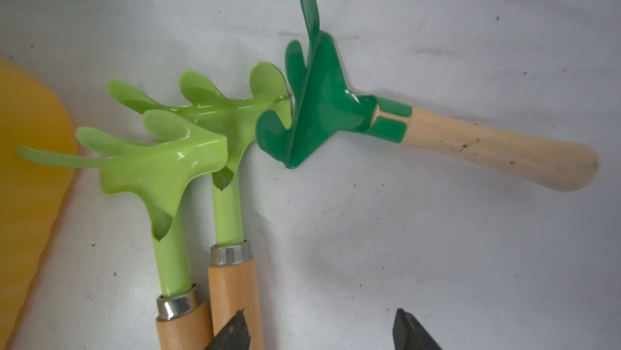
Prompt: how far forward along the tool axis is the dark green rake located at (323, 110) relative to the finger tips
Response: 6.3 centimeters

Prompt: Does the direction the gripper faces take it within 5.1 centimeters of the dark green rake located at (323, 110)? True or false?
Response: false

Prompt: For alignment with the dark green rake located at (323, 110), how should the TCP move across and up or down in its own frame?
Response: left by 0.1 centimeters; up by 6.9 centimeters

